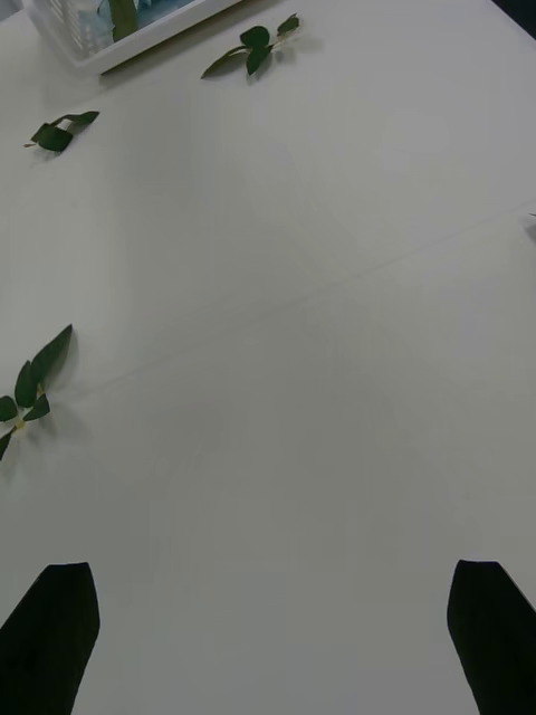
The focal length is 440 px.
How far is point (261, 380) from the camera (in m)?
0.401
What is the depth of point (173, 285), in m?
0.475
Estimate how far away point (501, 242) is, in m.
0.385
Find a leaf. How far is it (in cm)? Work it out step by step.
Location: (44, 361)
Endpoints: (34, 377), (69, 325)
Size in the image = √((69 - 34)² + (377 - 325)²) = 63 px
True size ≈ 6.8 cm
Depth = focal length × true size / size in the image = 440 × 6.8 / 63 = 47.5 cm
